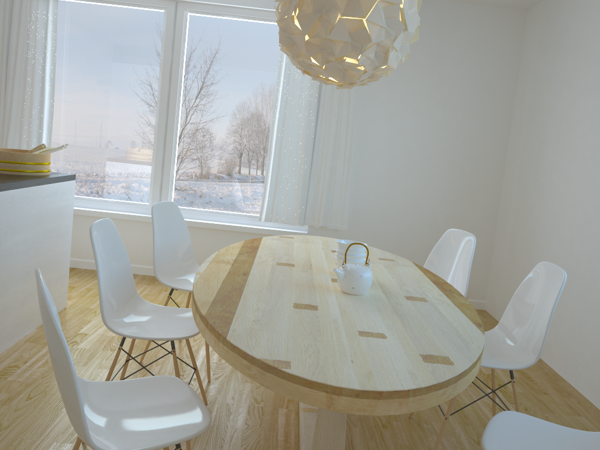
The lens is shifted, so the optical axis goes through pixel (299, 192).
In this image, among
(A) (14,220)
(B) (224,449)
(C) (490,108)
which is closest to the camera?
(B) (224,449)

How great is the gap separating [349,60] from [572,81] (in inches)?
90.6

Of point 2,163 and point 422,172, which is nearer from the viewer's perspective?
point 2,163

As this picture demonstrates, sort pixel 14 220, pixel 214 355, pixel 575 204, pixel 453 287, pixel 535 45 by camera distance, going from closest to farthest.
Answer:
pixel 453 287, pixel 14 220, pixel 214 355, pixel 575 204, pixel 535 45

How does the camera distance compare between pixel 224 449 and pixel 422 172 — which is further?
pixel 422 172

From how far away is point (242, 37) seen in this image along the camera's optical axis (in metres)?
4.63

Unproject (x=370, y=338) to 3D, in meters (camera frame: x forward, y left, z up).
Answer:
(1.65, -0.22, -0.47)

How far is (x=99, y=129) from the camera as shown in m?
4.69

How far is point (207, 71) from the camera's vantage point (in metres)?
4.65

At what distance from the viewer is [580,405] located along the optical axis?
3.00 meters

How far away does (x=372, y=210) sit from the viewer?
4.68m

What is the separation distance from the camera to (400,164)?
4645mm

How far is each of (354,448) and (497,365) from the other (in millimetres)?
731

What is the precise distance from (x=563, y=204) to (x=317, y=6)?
2489 mm

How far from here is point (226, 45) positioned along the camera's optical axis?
182 inches

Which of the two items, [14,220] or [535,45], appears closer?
[14,220]

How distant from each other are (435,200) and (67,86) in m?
3.46

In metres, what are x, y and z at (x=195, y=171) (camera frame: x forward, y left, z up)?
(4.73, 0.95, 0.19)

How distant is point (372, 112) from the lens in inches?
181

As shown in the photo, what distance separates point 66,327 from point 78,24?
2.73 m

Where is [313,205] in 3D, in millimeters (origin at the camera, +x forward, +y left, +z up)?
(4591, -117, -121)

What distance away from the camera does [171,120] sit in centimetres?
466

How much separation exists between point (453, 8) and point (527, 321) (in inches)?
120
